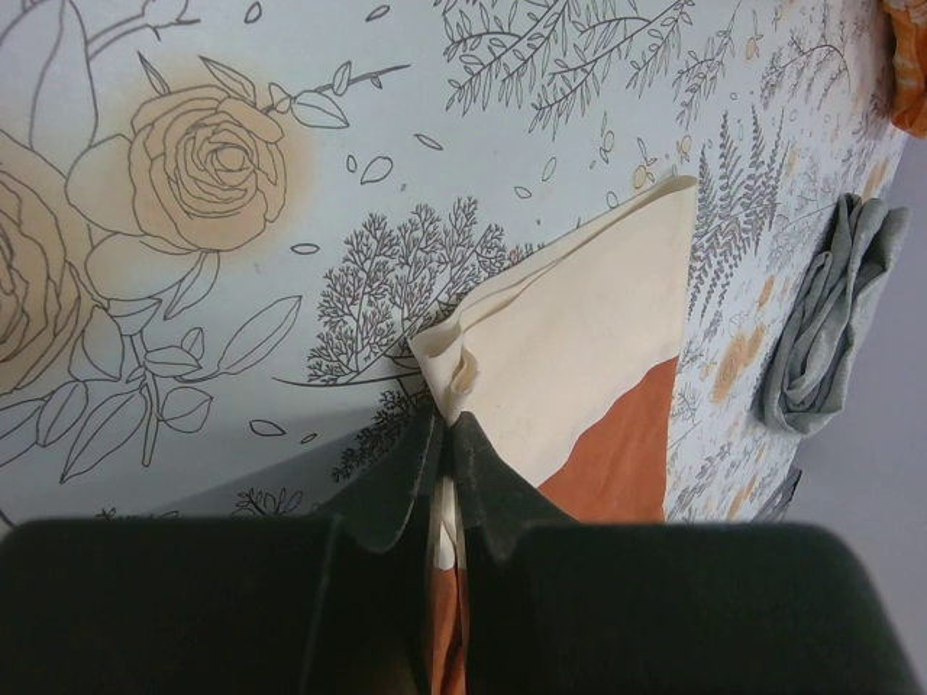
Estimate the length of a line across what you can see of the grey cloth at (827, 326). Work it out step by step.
Actual size ~ 17.8 cm
Edge pixels: (789, 432), (874, 198)
Apparent size = sqrt((874 - 789)**2 + (432 - 198)**2) = 249 px
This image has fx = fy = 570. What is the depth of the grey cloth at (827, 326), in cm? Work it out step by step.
Depth = focal length * actual size / apparent size = 570 * 17.8 / 249 = 40.7 cm
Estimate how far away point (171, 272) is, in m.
0.092
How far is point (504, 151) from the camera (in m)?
0.140
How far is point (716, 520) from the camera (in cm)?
47.0
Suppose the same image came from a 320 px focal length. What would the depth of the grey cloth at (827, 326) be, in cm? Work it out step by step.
Depth = focal length * actual size / apparent size = 320 * 17.8 / 249 = 22.9 cm
